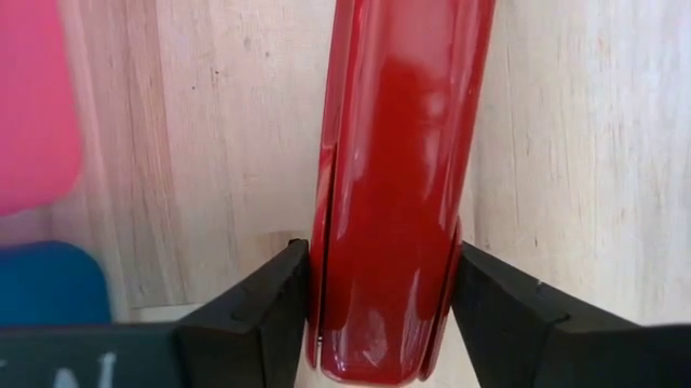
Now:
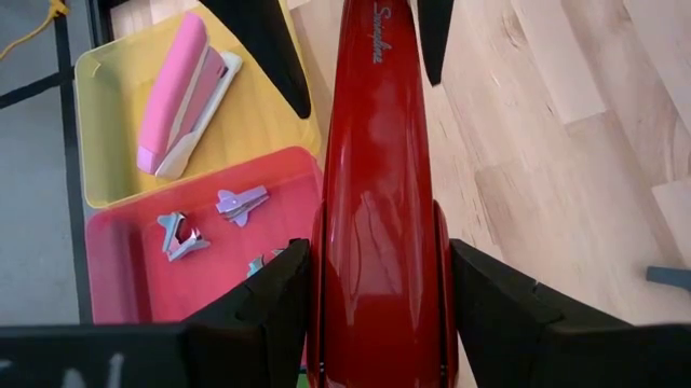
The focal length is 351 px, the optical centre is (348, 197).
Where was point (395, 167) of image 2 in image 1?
moved
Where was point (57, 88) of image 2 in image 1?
out of view
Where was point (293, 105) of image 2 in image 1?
moved
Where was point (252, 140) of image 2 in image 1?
out of view
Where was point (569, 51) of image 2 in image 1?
out of view
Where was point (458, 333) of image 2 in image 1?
on the gripper
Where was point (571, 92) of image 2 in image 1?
out of view
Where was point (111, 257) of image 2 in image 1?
out of view
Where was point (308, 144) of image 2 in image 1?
out of view
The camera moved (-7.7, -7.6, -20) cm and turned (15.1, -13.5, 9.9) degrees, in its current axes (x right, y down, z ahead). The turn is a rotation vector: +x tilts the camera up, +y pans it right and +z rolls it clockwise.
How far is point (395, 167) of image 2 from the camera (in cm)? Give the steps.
Match in image 1: it moved, so can't triangulate
Depth ≈ 9.8 cm
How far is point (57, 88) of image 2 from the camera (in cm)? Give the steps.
Match in image 1: out of view, so can't triangulate
Depth ≈ 165.1 cm
